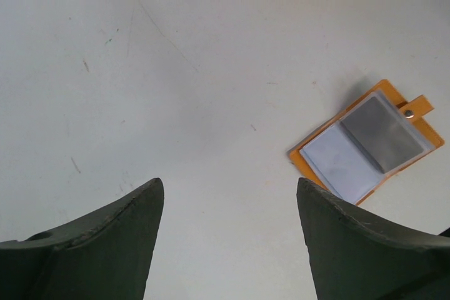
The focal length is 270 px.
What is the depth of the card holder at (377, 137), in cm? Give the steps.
Physical size: about 9.9 cm
Edges: (344, 110), (393, 174)
Size in the image = sqrt((393 - 344)^2 + (174 - 110)^2) = 81 px
Distance from the camera = focal length * physical size / size in the image = 270 * 9.9 / 81 = 33.0 cm
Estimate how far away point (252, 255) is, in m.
0.333
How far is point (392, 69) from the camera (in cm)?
36.7
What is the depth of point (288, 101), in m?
0.363
